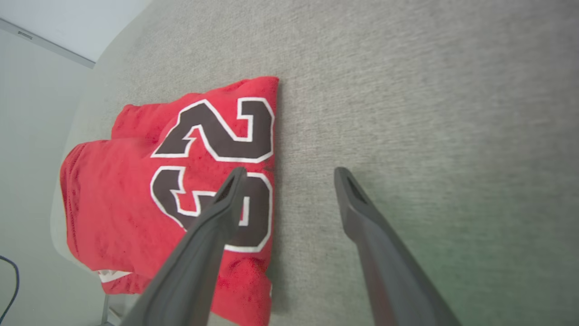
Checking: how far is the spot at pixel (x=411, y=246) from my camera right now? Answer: Looks like 10.0 cm.
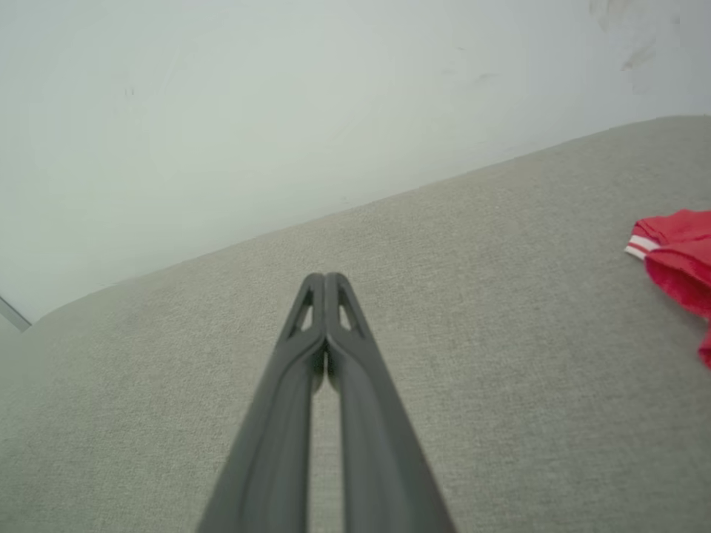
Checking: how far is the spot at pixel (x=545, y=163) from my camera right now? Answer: Looks like 42.1 cm.
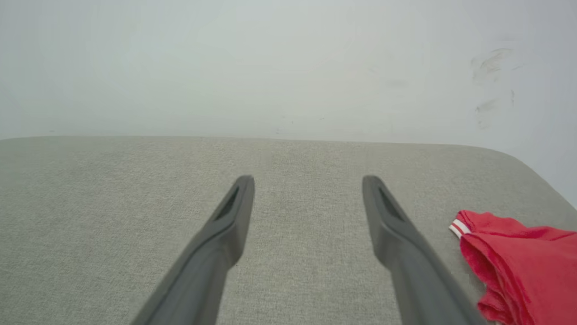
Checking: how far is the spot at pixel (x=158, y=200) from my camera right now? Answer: Looks like 35.5 cm.
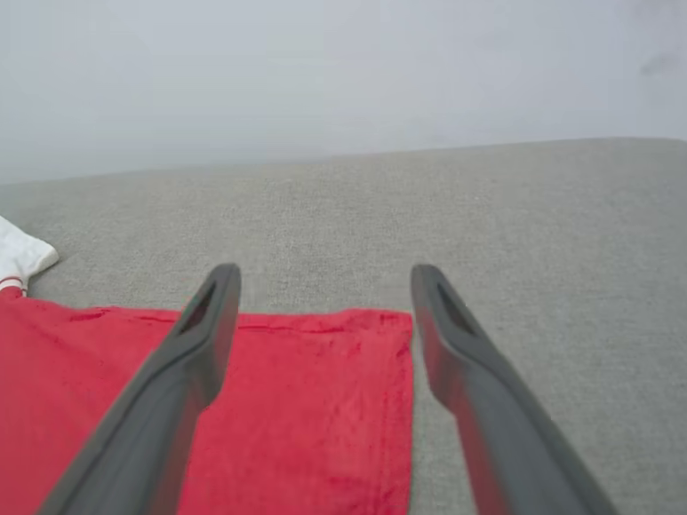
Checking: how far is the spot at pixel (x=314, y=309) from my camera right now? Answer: Looks like 28.4 cm.
